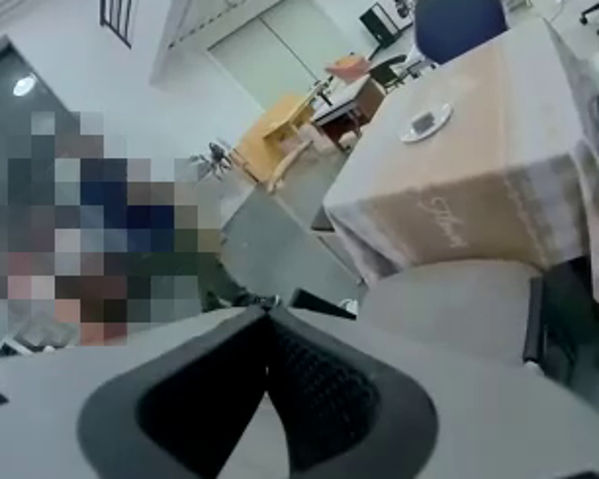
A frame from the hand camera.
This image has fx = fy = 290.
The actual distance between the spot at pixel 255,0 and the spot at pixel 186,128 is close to 3.07 m.
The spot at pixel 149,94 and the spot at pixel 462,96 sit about 4.38 m from each other.
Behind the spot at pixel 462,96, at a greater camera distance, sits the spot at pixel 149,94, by 3.02 m.
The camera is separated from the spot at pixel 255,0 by 4.43 m.
